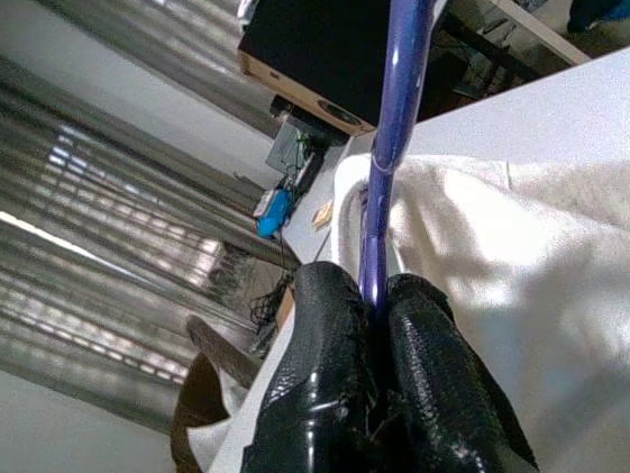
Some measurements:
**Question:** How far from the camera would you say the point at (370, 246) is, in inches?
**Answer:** Depth: 3.6 in.

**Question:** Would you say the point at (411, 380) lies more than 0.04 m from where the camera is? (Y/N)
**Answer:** Y

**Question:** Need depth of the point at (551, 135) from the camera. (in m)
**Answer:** The camera is 0.369 m from the point at (551, 135).

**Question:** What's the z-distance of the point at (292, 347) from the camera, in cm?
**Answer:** 7.1 cm or so.

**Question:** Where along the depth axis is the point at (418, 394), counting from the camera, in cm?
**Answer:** Maybe 6.2 cm.

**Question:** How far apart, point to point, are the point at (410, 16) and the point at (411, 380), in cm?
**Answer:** Around 5.6 cm, point to point.

